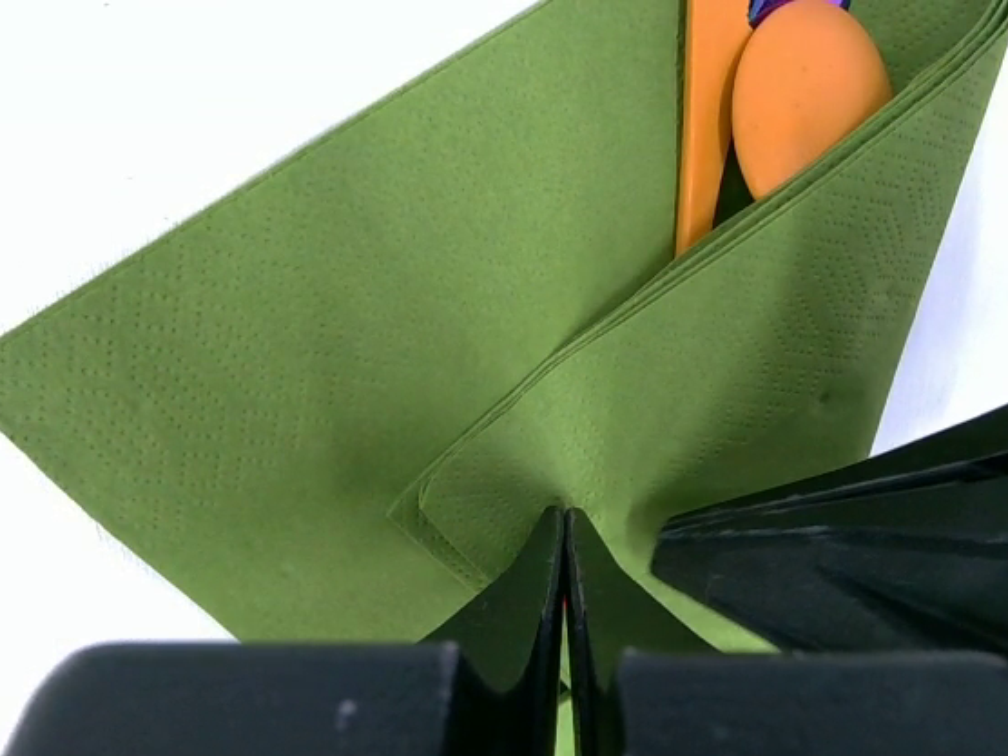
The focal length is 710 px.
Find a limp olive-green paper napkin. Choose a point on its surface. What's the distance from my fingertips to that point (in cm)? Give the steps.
Where the fingertips would meet: at (560, 526), depth: about 14.9 cm
Limp olive-green paper napkin: at (436, 334), depth: about 12.6 cm
Ahead = object depth - fingertip depth = 12.6 - 14.9 = -2.3 cm
Right of the fingertips: about -2.2 cm
Down from the fingertips: about -3.7 cm
Straight-line distance = sqrt(ahead^2 + right^2 + down^2) = sqrt((-2.3)^2 + (-2.2)^2 + (-3.7)^2) = 4.9 cm
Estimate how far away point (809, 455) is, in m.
0.155
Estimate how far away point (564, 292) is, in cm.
13.3
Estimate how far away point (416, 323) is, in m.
0.124
